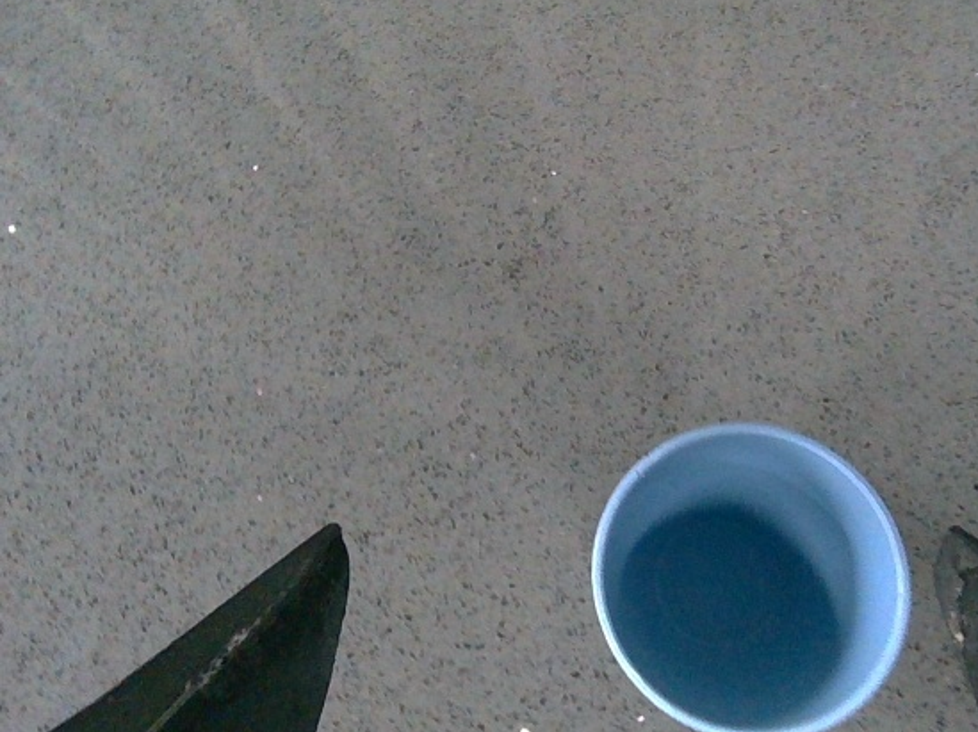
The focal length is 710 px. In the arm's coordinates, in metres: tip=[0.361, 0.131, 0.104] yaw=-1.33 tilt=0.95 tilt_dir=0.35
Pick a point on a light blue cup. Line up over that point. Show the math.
Light blue cup: at (754, 579)
Going straight down, the gripper lands at: (659, 653)
Error right in the image ~ 0.037 m
Error up in the image ~ 0.026 m
Image right, in the arm's axes = (cos(yaw), sin(yaw)) = (cos(-1.33), sin(-1.33)) = (0.238, -0.971)
Image up, in the arm's axes = (-sin(yaw), cos(yaw)) = (0.971, 0.238)
Move = error right * image right + error up * image up = 0.037 * (0.238, -0.971) + 0.026 * (0.971, 0.238) = (0.034, -0.030) m
Goal = tip + move = (0.361, 0.131) + (0.034, -0.030) = (0.395, 0.101) m
Distance to move = sqrt(0.034**2 + (-0.030)**2) = 0.045 m
Lined up before the move (within 0.02 m)? 0.045 >= 0.02, so no
